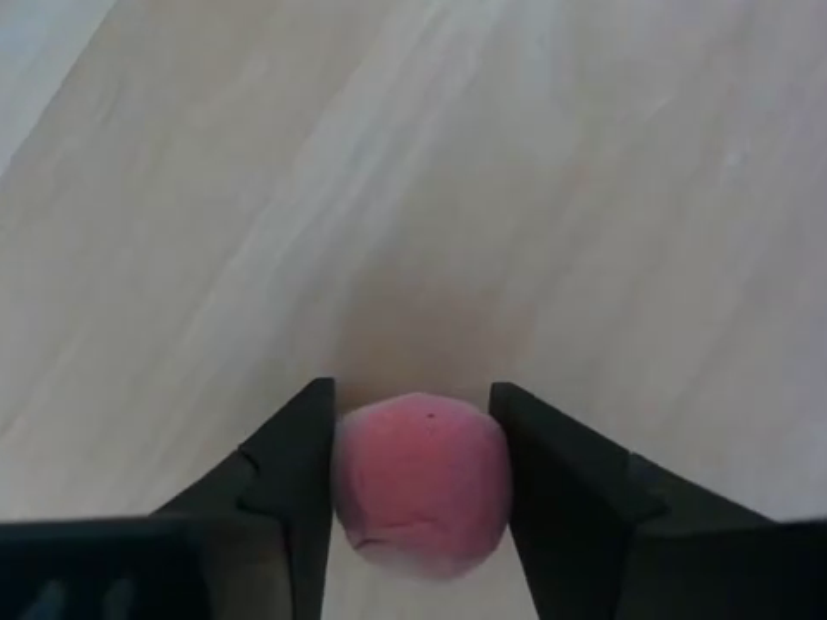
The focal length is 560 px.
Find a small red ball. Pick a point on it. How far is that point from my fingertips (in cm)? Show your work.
Where the fingertips would meet: at (424, 412), depth ≈ 11.0 cm
Small red ball: at (421, 474), depth ≈ 8.0 cm
Forward = object depth − fingertip depth = 8.0 − 11.0 = -3.0 cm
Right of the fingertips ≈ -0.3 cm
Down from the fingertips ≈ 0.4 cm
Total distance = √(forward² + right² + down²) = √((-3.0)² + (-0.3)² + 0.4²) = 3.0 cm
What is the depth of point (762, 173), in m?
0.113
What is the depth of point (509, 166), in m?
0.111
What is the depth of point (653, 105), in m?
0.112
